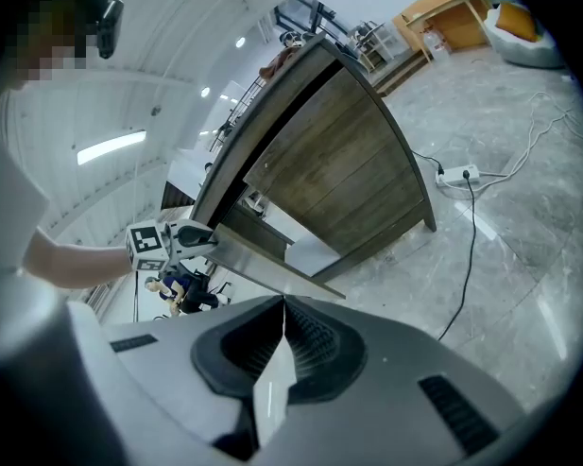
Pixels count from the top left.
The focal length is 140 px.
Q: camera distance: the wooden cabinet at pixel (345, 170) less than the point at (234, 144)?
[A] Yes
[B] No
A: B
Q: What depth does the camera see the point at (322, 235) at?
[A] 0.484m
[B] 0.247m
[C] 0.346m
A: A
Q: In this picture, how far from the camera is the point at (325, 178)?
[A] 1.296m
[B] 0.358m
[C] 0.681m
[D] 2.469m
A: B
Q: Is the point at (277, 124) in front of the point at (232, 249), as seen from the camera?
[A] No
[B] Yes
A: B
